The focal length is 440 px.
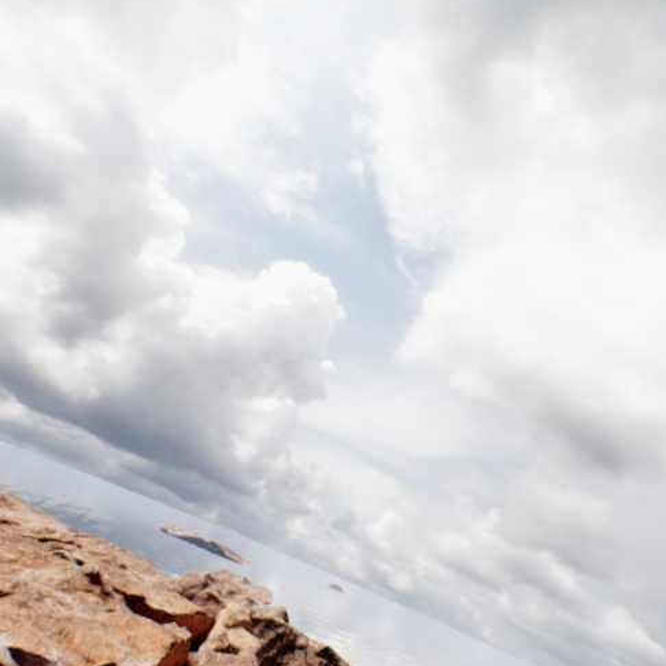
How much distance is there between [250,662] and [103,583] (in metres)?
22.7

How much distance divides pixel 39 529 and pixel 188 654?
116 ft

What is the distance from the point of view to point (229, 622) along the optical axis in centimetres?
7556

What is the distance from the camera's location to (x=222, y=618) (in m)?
75.4

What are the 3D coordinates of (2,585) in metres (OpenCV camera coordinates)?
(-30.08, 23.22, 40.88)

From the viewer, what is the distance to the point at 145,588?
247 ft

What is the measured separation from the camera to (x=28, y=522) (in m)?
78.2

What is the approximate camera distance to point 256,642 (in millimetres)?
73548

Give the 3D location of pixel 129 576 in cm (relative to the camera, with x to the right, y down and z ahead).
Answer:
(-3538, 4283, 7744)

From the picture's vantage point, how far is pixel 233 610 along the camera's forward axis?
78883 mm

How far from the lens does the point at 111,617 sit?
46.2 metres

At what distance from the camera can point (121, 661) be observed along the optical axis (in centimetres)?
3915

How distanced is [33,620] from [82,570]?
1920cm

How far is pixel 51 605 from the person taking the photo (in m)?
43.9

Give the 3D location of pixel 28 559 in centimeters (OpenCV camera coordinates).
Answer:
(-3864, 2907, 5695)

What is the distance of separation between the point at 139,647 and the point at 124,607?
1826 centimetres
